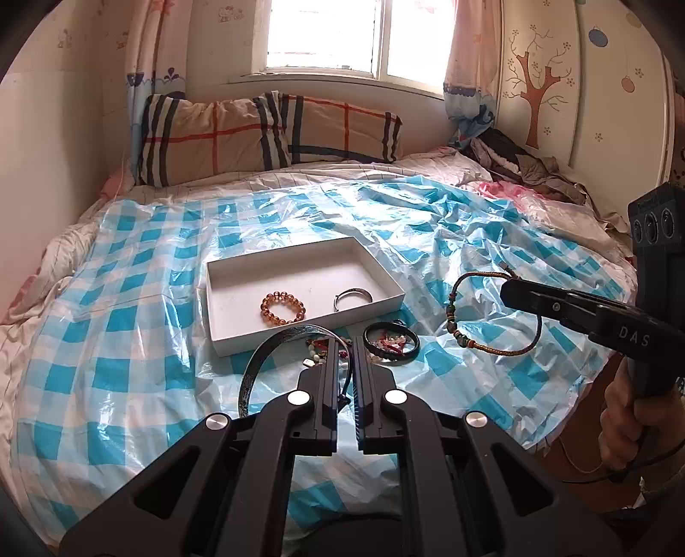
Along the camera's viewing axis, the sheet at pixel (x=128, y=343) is 28.7 cm out.
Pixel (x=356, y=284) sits 46.6 cm from the camera.
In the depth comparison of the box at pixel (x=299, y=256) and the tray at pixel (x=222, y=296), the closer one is the tray.
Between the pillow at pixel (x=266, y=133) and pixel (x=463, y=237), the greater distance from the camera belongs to the pillow at pixel (x=266, y=133).
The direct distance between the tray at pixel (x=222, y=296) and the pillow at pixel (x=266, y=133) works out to 79.6 cm.
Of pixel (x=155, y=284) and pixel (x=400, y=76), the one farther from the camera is pixel (x=400, y=76).
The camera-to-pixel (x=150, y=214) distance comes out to 64.2 cm.
